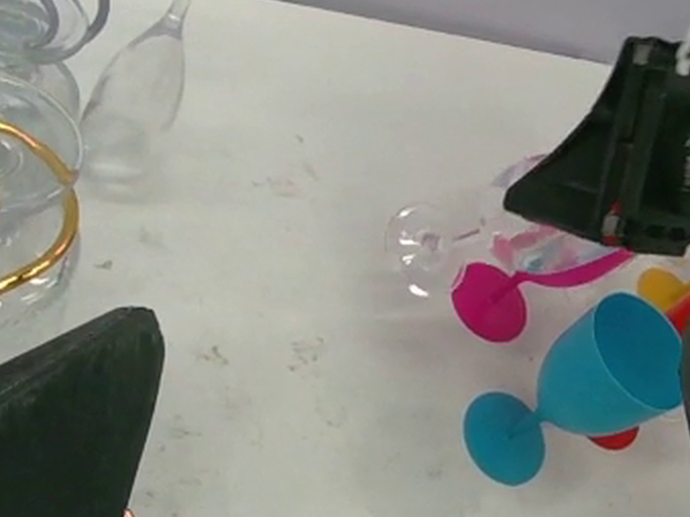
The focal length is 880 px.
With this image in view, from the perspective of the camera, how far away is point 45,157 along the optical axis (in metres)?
0.258

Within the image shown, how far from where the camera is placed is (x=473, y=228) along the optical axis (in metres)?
0.783

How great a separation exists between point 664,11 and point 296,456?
2.146 feet

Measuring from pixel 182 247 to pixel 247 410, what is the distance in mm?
129

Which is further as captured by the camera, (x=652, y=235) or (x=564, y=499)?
(x=564, y=499)

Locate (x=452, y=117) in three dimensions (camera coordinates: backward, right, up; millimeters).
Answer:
(-844, 106, 137)

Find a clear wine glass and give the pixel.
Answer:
(438, 237)

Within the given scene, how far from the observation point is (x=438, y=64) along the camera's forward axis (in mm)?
873

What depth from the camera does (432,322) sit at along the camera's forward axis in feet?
2.340

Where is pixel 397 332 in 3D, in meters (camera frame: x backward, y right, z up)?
(-0.695, 0.043, -0.058)

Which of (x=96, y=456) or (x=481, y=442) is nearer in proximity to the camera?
(x=96, y=456)

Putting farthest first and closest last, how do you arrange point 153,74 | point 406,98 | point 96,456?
point 406,98
point 153,74
point 96,456

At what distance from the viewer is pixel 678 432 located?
0.767 metres

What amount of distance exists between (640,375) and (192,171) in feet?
1.193

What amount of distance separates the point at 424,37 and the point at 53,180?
677mm

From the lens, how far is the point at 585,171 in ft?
1.413

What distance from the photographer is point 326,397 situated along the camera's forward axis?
25.30 inches

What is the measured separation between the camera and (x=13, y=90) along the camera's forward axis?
380 millimetres
